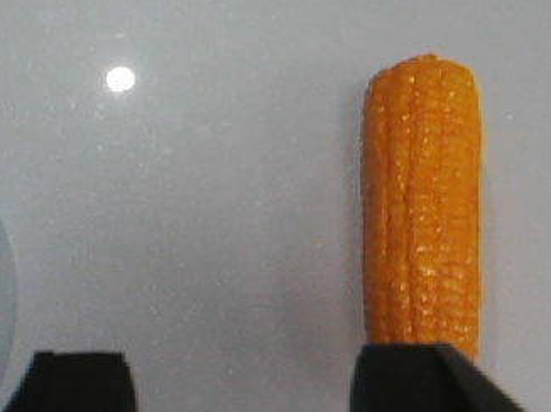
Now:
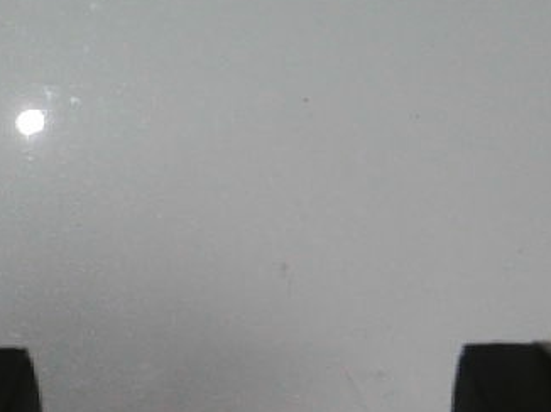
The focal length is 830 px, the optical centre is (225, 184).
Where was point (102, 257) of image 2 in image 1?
[217, 326]
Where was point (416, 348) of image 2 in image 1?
out of view
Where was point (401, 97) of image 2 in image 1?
out of view
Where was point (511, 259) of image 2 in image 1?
out of view
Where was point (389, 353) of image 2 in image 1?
out of view
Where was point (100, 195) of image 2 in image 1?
[219, 247]
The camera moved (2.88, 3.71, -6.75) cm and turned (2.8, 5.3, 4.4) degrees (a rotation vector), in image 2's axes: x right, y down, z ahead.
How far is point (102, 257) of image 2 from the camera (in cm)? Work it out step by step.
Same point in image 1: (217, 326)
Lens distortion: small
With the camera's turn undone = (217, 326) rotated by (-2.8, -5.3, -4.4) degrees = (152, 372)
Disparity in y = 372 - 257 = 115 px
Pixels from centre = 372 - 184 = 188 px
Depth = (focal length * move down - pixels from centre * move ahead) / disparity = (830 * 3.71 - 188 * (-6.75)) / 115 = (3079.3 - (-1269)) / 115 = 4348.3 / 115 = 37.8 cm
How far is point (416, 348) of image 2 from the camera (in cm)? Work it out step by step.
Same point in image 1: out of view, so can't triangulate
Estimated depth: about 36.0 cm
